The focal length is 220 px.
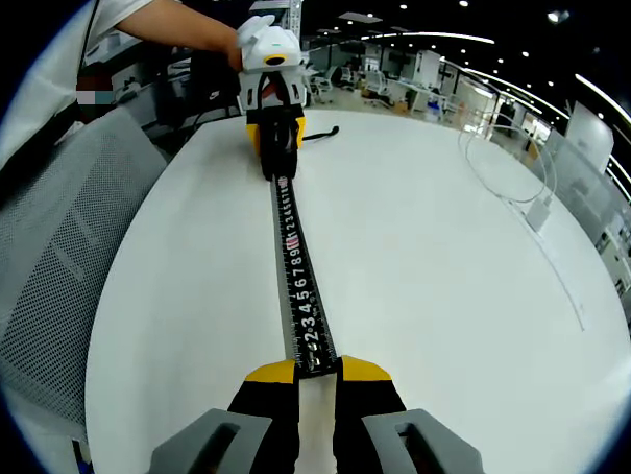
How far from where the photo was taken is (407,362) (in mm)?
121

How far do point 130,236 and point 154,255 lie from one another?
2.47 inches

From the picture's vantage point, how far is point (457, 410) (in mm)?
91

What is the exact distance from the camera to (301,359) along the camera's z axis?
4.37 inches

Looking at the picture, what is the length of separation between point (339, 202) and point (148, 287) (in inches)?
8.17

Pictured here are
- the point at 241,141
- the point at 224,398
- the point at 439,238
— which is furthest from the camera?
the point at 241,141

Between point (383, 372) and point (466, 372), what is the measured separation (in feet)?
0.307

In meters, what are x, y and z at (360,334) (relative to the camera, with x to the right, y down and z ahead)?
(0.030, 0.065, 0.136)

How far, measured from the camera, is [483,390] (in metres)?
0.097

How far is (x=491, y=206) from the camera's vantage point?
10.38 inches

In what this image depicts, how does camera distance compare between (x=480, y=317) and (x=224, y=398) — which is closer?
(x=224, y=398)

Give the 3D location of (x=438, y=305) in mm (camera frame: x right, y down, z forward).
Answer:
(98, 54, 151)

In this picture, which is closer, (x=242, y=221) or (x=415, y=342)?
(x=415, y=342)

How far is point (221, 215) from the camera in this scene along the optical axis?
0.701 feet

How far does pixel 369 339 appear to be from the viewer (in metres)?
0.133

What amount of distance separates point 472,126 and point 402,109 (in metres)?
1.747

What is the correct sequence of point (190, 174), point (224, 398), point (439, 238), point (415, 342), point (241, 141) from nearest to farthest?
point (224, 398)
point (415, 342)
point (439, 238)
point (190, 174)
point (241, 141)

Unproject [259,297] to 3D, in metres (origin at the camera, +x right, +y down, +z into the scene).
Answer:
(-0.041, 0.043, 0.152)

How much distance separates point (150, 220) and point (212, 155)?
16.6 cm

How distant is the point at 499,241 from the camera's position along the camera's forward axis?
8.21 inches

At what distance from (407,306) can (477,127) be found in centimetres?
536.8

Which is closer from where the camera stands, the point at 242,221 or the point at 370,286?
the point at 370,286

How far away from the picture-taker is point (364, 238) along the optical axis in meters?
0.198
